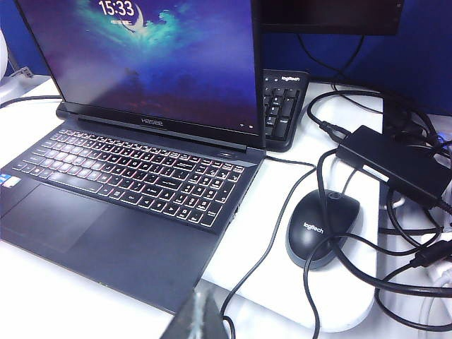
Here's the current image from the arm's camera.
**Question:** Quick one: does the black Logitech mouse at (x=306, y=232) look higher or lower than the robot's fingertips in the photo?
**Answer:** higher

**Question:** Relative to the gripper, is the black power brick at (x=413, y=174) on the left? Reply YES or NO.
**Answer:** NO

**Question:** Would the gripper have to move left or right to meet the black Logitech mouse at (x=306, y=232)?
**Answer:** right

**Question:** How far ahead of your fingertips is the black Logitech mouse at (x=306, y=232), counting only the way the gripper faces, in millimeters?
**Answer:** 180 mm

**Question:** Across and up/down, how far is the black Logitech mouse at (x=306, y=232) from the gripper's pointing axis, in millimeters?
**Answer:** right: 82 mm, down: 141 mm

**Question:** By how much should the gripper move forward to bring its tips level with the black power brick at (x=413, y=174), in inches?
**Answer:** 10.7 in

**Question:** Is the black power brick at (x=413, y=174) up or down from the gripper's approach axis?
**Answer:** down

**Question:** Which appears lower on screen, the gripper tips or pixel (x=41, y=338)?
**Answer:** pixel (x=41, y=338)

